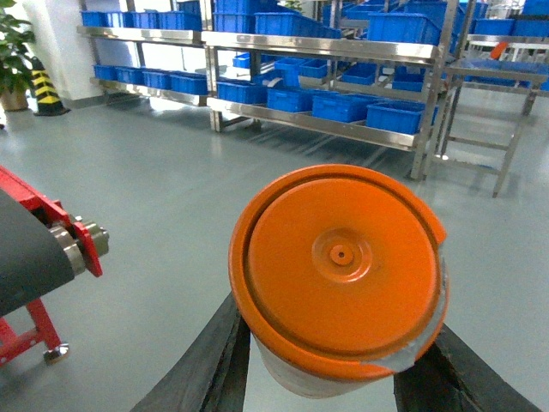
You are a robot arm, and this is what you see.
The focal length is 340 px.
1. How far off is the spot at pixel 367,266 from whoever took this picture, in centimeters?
approximately 6.6 centimeters
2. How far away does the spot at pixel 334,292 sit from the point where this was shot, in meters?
approximately 0.065 meters
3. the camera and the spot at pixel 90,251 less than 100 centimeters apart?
yes
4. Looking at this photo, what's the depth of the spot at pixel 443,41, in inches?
approximately 79.9 inches
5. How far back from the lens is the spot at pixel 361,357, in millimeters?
approximately 63 millimeters
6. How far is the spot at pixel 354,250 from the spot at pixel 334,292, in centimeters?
approximately 0.9 centimeters
